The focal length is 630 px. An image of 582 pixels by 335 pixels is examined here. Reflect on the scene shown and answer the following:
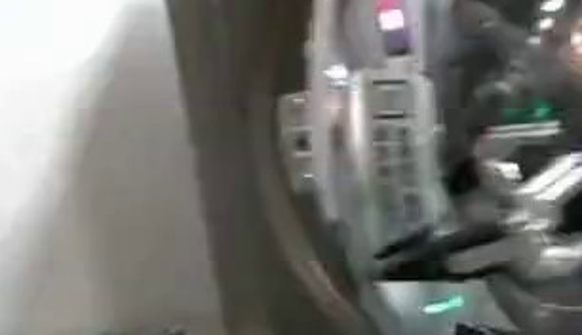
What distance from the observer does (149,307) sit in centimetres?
137.6

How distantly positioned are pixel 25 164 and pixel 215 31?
0.85 metres

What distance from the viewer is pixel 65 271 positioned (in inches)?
53.20

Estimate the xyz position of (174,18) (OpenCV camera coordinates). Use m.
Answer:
(-0.121, -0.154, 0.654)

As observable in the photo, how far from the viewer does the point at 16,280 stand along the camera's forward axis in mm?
1351

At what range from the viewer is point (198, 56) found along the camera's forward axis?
647 millimetres

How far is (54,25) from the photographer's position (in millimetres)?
1271

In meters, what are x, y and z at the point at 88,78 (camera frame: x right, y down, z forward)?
(-0.414, -0.180, 1.290)

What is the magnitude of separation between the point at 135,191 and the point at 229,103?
0.75 meters

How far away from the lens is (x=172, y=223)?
135.4cm

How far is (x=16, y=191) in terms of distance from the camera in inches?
52.02

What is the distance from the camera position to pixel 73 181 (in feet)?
4.34

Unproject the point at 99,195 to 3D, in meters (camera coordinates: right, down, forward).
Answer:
(-0.405, 0.059, 1.331)

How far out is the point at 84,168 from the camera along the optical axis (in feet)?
4.33
